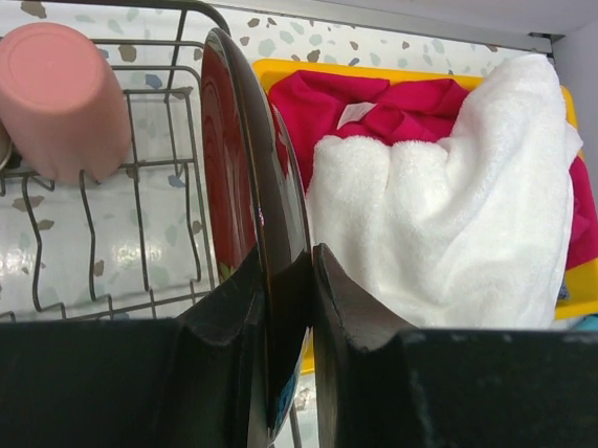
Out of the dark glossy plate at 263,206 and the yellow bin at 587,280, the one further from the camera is the yellow bin.
